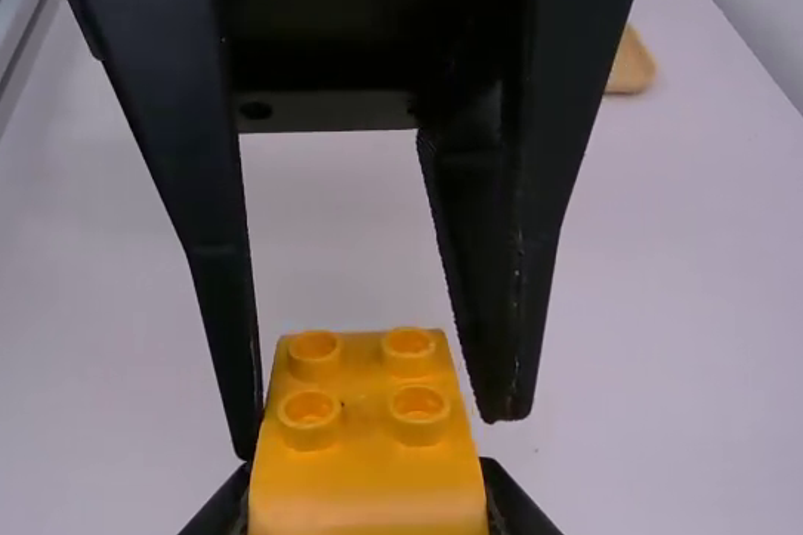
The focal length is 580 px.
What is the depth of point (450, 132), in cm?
12.9
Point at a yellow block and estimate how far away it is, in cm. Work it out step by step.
Location: (367, 531)
Endpoints: (252, 478), (481, 478)
Size in pixels = 481 - 252 = 229 px
Real size: about 3.2 cm
Distance = focal length * real size / size in pixels = 580 * 3.2 / 229 = 8.1 cm
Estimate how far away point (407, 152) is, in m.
0.436
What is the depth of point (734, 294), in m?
0.383
